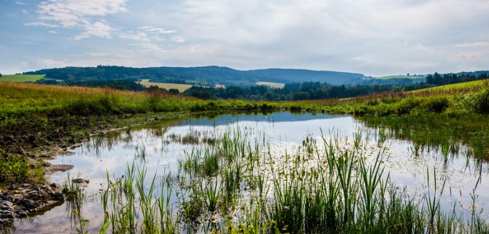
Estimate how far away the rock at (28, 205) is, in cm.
559.4
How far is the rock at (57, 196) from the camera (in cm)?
611.7
